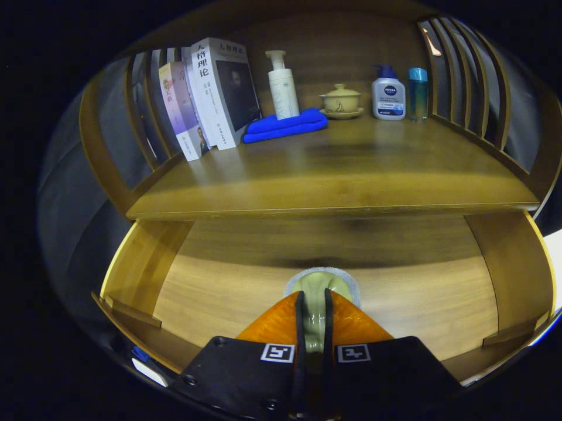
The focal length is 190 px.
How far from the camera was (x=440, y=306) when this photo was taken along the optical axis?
125 millimetres

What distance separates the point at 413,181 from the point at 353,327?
133mm

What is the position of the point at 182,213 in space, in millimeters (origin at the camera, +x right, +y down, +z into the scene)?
(-100, 3, 174)

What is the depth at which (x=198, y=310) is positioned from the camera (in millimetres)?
202

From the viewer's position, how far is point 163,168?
0.963 feet

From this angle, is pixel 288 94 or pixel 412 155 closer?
pixel 412 155

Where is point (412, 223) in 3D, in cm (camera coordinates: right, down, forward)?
(18.8, 2.0, 22.9)

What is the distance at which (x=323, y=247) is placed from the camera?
0.240 meters

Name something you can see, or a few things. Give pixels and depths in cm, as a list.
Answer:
- white book (224, 88): 23.5 cm
- blue-capped bottle (389, 96): 24.1 cm

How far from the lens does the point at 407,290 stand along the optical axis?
0.156 metres

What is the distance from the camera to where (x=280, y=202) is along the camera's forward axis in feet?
0.481

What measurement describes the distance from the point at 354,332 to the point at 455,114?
41.0 centimetres

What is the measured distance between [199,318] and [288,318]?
17.0 cm

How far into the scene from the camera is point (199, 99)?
23.7cm

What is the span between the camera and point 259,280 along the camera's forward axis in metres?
0.223

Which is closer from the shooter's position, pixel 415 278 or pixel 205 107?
pixel 415 278

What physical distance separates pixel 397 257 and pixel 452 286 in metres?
0.086

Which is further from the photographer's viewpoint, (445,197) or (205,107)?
(205,107)
